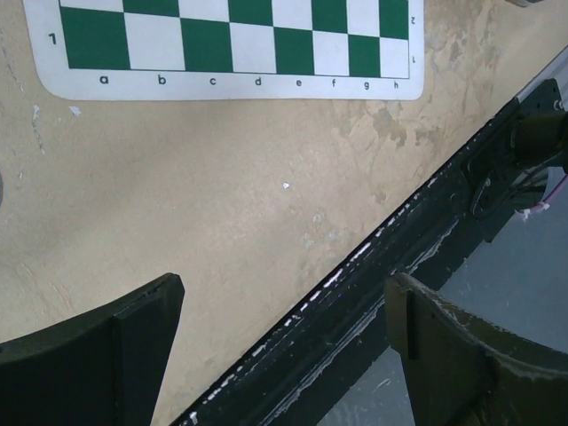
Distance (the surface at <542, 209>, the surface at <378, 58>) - 33.3 cm
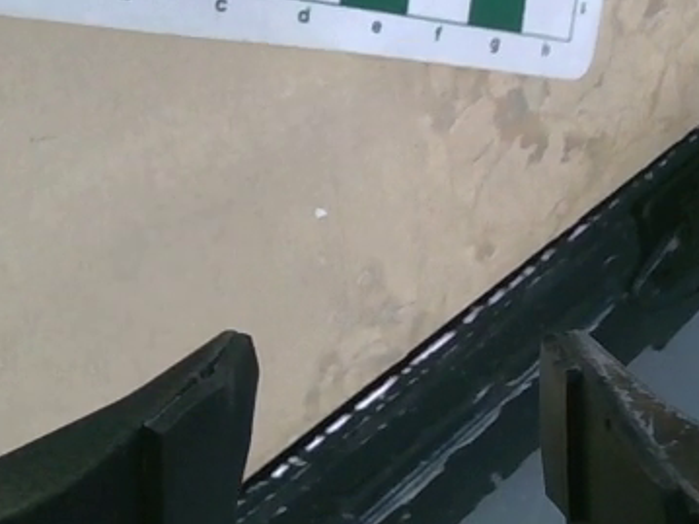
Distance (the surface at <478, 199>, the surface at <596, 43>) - 11.6 cm
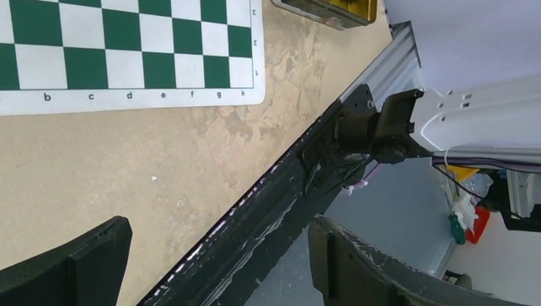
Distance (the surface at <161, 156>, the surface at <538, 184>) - 129.9 cm
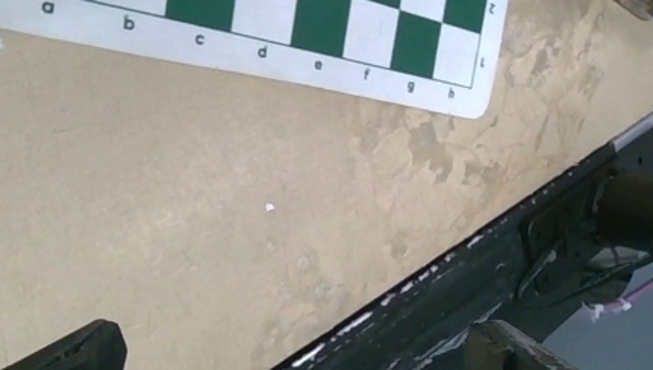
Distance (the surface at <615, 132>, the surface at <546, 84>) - 10.8 cm
